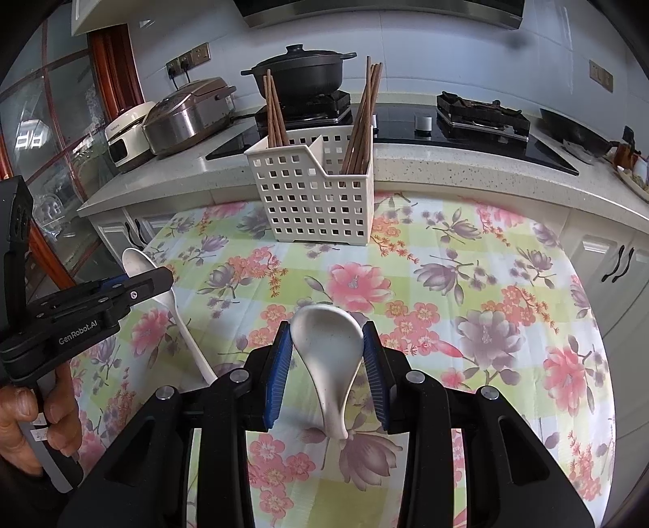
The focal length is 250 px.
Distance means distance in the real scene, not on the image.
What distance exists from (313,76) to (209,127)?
406mm

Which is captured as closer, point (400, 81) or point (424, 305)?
point (424, 305)

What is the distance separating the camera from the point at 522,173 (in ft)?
0.898

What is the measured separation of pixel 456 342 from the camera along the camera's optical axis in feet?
0.727

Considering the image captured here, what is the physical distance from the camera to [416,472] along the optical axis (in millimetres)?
40

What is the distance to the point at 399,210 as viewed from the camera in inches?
15.10

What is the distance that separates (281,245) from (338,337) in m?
0.267

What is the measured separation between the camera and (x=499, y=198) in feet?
1.075

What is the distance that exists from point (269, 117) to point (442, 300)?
33.1 centimetres

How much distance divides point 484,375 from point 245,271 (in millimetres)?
322

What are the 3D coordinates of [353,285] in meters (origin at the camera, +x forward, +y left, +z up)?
(0.295, -0.033, -0.020)

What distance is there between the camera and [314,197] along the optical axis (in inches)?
11.88

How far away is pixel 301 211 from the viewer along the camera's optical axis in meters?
0.321

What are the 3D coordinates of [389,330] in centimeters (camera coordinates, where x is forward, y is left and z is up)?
(24.5, -6.5, -6.4)

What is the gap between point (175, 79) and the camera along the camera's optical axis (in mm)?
740

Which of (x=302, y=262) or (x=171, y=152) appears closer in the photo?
(x=302, y=262)

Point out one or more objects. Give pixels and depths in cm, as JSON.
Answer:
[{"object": "basket", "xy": [316, 199], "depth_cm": 30.4}]
